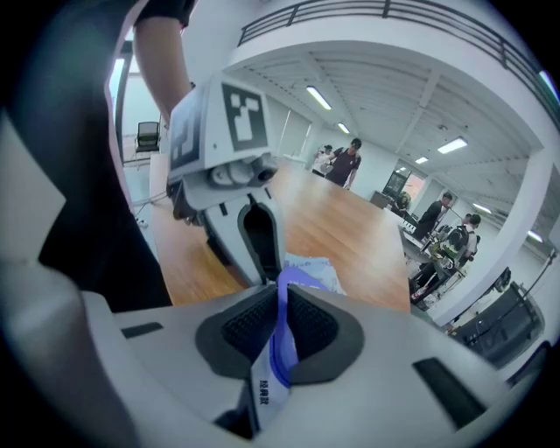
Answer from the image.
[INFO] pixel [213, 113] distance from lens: 7.1 cm
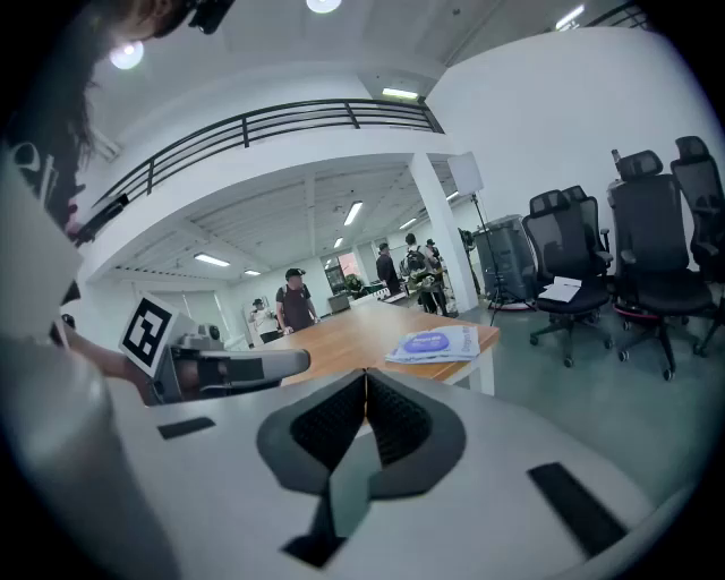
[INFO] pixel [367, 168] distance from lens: 251.4 cm
